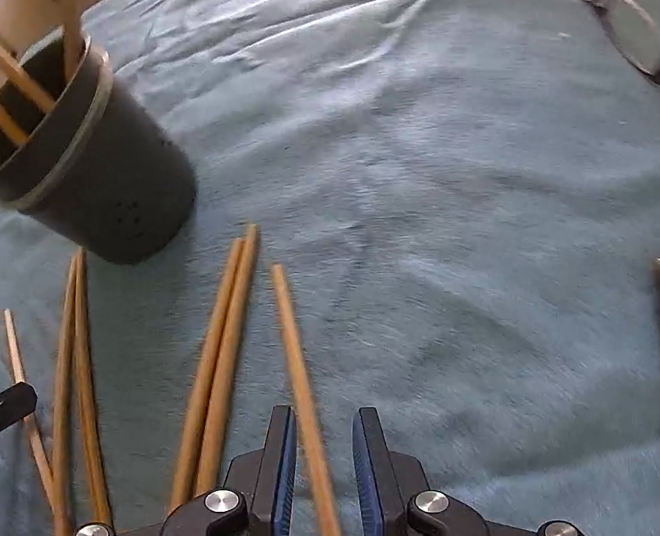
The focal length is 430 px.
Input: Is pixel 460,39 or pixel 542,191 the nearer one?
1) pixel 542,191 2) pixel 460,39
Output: 1)
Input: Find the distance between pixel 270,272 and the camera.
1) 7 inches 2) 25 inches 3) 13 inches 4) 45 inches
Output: 1)
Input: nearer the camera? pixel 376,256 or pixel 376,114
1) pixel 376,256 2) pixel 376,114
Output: 1)
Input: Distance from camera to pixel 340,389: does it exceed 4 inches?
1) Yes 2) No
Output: 1)
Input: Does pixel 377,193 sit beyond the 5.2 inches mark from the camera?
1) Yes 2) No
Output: 1)
